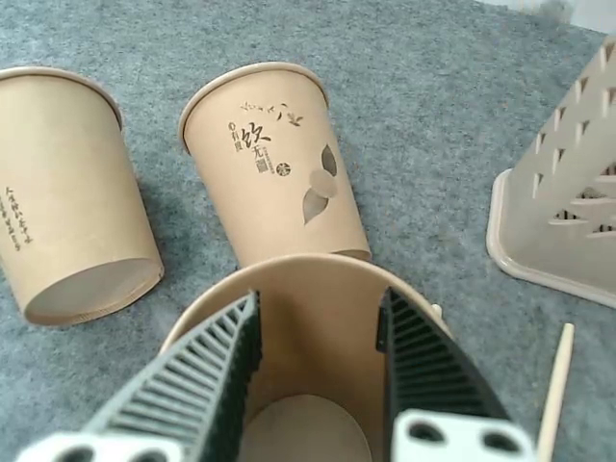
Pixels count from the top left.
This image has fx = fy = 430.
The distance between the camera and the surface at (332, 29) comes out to 32 centimetres.
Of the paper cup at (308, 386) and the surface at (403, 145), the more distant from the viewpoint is the surface at (403, 145).
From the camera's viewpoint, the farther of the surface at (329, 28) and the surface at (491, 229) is the surface at (329, 28).
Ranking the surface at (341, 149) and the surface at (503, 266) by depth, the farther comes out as the surface at (341, 149).
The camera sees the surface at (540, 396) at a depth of 20 centimetres.
